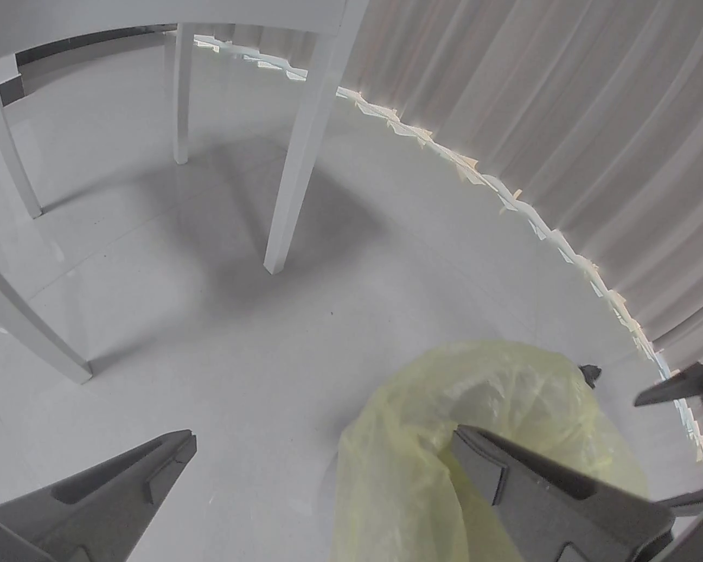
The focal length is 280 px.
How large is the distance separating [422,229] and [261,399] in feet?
1.844

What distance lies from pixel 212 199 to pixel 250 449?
18.10 inches

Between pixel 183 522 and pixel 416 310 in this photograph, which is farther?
pixel 416 310

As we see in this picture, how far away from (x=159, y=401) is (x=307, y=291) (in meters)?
0.282

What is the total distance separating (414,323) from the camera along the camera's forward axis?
518mm

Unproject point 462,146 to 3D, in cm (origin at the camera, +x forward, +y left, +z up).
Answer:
(111.2, -48.4, 57.2)

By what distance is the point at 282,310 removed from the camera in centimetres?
42.9

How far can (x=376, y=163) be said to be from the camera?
0.855 metres

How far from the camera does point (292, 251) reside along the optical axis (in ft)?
1.669

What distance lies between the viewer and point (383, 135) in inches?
40.81

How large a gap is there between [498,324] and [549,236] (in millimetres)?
770

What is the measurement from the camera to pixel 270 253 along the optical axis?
1.423 feet

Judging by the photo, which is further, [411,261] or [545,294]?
[545,294]

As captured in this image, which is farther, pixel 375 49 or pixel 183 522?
pixel 375 49

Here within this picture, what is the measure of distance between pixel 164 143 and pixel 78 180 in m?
0.232

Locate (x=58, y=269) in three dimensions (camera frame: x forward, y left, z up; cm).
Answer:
(30.6, 46.7, 2.6)

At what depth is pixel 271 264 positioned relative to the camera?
447 mm

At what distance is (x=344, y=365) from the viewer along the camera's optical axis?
414mm

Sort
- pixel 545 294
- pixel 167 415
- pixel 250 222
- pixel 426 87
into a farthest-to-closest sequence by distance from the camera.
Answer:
pixel 426 87 → pixel 545 294 → pixel 250 222 → pixel 167 415

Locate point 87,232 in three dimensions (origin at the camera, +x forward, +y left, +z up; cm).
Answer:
(36.3, 46.0, 9.3)

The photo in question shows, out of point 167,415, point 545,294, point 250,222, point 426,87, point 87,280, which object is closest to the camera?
point 167,415

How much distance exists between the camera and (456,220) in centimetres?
82.1

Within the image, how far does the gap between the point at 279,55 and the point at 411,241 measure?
133.9 cm
